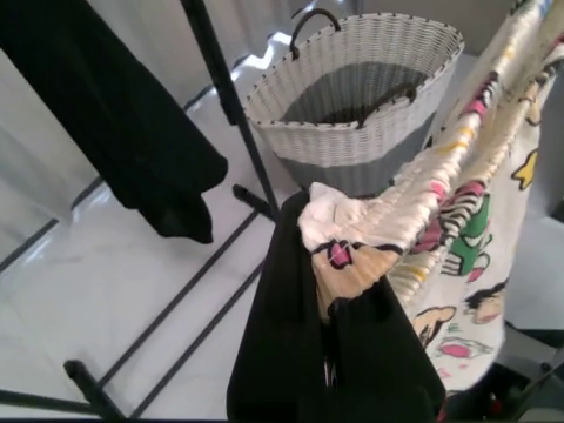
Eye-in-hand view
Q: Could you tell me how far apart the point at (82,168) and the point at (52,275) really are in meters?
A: 0.39
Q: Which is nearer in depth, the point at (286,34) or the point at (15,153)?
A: point at (15,153)
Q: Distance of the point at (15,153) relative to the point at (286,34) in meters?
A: 1.17
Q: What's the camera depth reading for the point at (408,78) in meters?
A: 1.05
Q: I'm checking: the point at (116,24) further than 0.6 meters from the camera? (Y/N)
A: Y
